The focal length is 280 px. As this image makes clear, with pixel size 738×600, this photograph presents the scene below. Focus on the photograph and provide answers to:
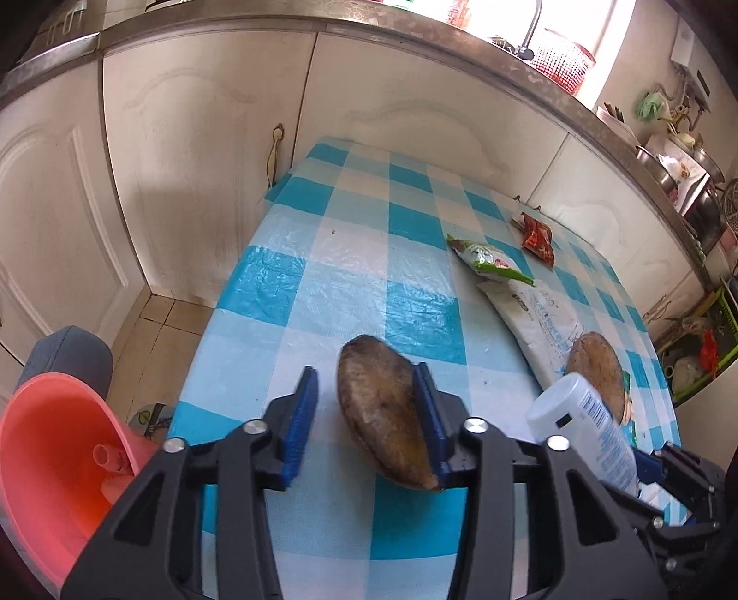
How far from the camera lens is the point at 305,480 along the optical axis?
0.337 feet

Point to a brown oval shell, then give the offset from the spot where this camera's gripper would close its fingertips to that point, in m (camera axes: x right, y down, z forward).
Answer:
[378,416], offset (0.005, 0.008, -0.031)

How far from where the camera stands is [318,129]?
0.353 metres

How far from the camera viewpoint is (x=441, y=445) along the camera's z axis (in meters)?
0.071

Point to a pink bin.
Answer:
(51, 471)

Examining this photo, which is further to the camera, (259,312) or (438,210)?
(438,210)

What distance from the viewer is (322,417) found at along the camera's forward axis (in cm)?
12.4

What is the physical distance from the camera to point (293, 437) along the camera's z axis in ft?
0.267

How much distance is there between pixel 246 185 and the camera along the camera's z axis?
1.396 feet

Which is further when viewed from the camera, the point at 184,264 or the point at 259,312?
the point at 184,264

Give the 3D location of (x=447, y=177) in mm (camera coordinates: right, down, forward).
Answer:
(118, -178, 368)

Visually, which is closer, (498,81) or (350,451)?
(350,451)

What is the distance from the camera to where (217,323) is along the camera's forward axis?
0.138 m

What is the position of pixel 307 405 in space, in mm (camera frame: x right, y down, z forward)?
(-22, 40, 102)

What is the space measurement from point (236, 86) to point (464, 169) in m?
0.371

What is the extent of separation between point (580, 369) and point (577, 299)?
0.536 ft

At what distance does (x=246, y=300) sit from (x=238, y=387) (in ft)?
0.173

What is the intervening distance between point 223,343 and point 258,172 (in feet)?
1.228

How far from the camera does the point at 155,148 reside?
1.140ft

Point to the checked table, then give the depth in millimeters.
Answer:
[323,259], 192 millimeters
